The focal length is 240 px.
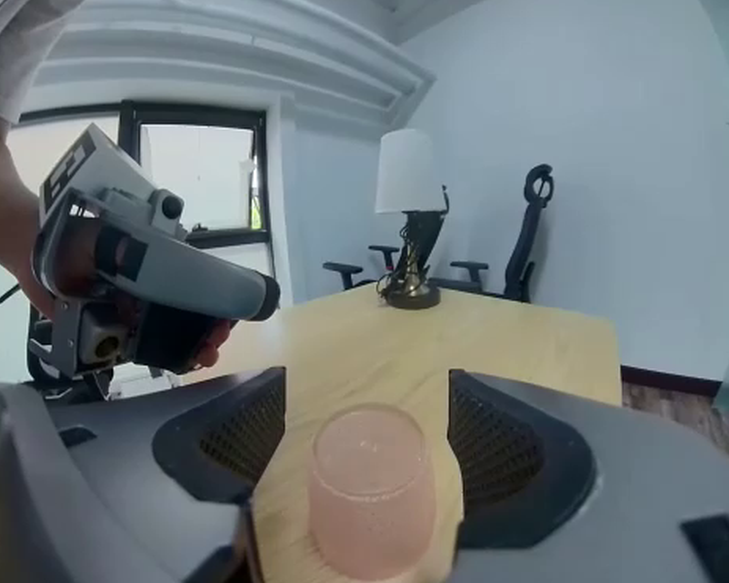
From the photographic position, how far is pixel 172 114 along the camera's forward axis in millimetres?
957

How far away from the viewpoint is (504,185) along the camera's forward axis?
4.044ft

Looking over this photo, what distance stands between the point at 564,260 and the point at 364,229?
1363mm

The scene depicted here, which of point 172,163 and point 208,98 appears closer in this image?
point 208,98

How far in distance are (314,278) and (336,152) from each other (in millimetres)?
922

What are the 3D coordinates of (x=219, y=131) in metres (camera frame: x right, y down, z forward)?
(-1.017, -1.082, 1.263)

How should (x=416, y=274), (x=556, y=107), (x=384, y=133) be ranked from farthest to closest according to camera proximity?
1. (x=384, y=133)
2. (x=556, y=107)
3. (x=416, y=274)

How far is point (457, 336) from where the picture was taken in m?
0.378

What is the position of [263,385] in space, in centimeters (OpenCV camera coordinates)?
(-3.8, 3.7, 8.6)

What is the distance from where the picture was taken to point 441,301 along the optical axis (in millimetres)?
538

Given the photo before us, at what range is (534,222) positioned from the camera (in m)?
0.822

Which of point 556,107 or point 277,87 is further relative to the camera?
point 277,87

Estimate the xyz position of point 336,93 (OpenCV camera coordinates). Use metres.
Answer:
(-0.204, -1.431, 1.371)

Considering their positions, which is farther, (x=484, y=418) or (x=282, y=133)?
(x=282, y=133)

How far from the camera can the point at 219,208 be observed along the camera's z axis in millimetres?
1506

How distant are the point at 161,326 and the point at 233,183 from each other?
5.939 feet

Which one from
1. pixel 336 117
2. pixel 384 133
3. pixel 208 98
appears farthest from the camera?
pixel 384 133

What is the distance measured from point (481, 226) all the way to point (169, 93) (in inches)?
83.19

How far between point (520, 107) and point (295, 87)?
4.733 ft

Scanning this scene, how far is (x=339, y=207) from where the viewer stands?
64.21 inches

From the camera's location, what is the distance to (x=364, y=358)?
342mm

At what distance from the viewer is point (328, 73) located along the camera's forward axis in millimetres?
1223

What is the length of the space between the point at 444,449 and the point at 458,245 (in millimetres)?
1575
